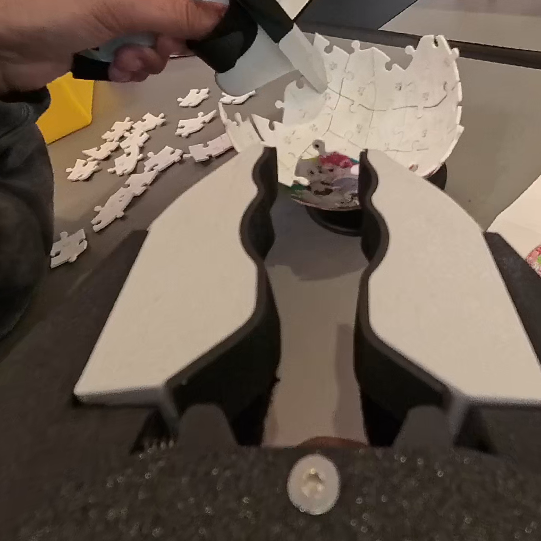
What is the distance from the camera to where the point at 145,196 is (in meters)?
0.352

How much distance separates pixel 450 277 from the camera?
0.080m

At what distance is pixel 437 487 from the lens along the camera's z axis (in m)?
0.053

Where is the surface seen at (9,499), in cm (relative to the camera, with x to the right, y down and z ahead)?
(-3.0, 2.5, 6.1)

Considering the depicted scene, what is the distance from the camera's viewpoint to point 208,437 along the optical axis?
0.063 metres

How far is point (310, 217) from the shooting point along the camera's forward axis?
0.841 ft

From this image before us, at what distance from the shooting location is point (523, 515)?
0.050 metres

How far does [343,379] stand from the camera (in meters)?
0.198

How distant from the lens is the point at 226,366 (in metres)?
0.072

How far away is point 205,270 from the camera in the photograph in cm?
8.6
